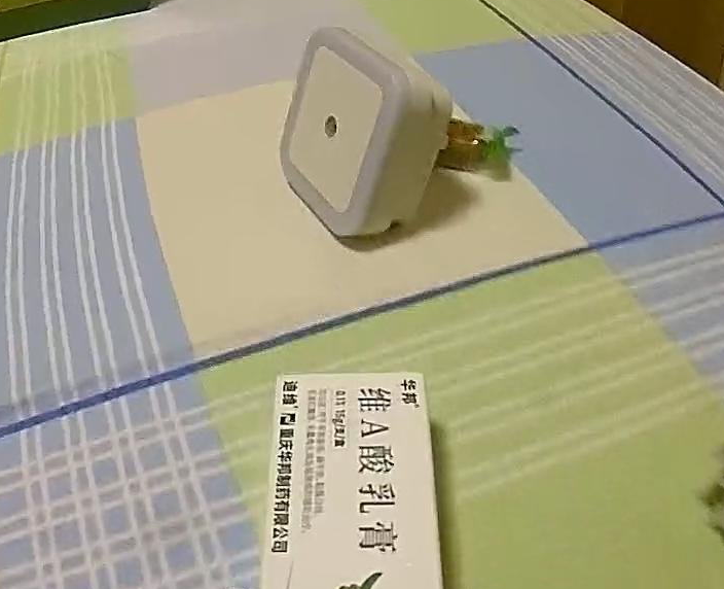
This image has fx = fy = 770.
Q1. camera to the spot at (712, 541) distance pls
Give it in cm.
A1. 18.3 cm

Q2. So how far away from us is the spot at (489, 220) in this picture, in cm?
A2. 28.6 cm

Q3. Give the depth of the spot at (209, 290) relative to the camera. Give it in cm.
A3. 25.9 cm

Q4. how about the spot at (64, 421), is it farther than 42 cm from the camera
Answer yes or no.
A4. no

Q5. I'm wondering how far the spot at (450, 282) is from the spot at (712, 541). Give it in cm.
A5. 12.1 cm

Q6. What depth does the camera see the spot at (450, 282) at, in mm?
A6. 261 mm

